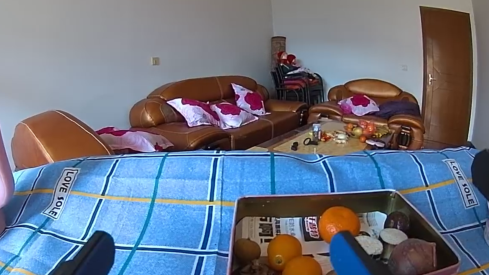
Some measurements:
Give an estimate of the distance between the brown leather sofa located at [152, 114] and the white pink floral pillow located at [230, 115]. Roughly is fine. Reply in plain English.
The distance of the brown leather sofa located at [152, 114] from the white pink floral pillow located at [230, 115] is about 752mm.

